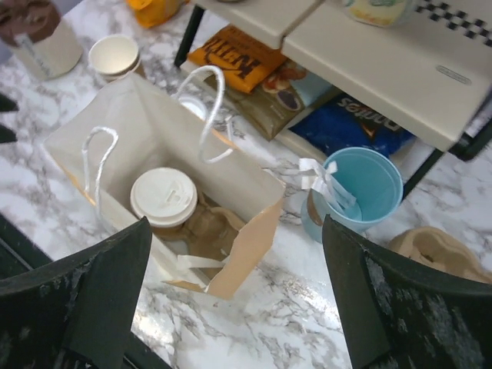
**Check the distance from my fingertips to the brown paper bag at (x=159, y=134). Roughly is fine. Reply in plain English.**
The brown paper bag at (x=159, y=134) lies roughly 30 cm from the fingertips.

**Check the distance from my fingertips to the light-blue cup. Roughly is fine. Reply in plain English.**
The light-blue cup lies roughly 35 cm from the fingertips.

